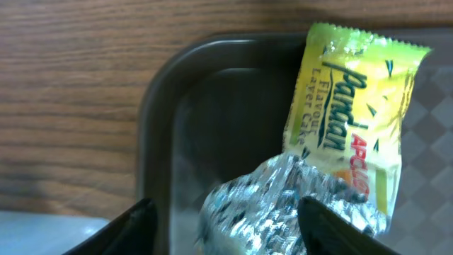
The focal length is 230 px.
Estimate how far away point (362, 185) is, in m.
0.11
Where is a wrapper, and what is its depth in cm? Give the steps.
Location: (354, 86)
Endpoints: (337, 175), (372, 33)
Span in the image = sqrt((372 - 337)^2 + (175 - 33)^2) = 146 px
Physical span ≈ 6.8 cm
Depth = focal length * physical span / span in the image = 230 * 6.8 / 146 = 10.7 cm
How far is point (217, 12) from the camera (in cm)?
13.5
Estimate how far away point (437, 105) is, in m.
0.12
